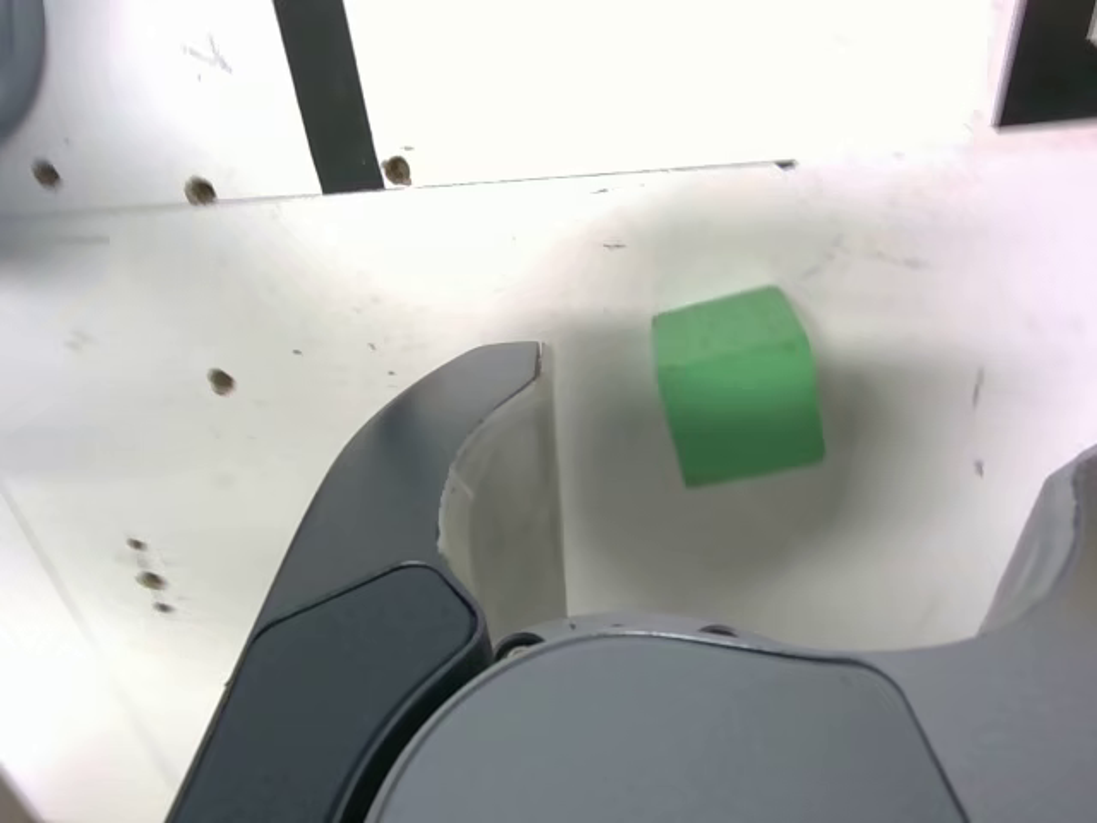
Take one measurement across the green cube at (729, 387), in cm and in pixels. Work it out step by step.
Real size ≈ 4.1 cm
Opposite edges: (663, 403), (816, 368)
Size in pixels = √((816 - 663)² + (403 - 368)²) = 157 px
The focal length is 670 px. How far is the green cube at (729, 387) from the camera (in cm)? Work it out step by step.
Distance = focal length · real size / size in pixels = 670 · 4.1 / 157 = 17.5 cm
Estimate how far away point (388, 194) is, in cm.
20.2
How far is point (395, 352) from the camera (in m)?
0.227
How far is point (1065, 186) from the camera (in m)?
0.180
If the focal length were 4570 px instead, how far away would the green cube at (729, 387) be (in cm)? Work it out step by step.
Distance = focal length · real size / size in pixels = 4570 · 4.1 / 157 = 119.3 cm
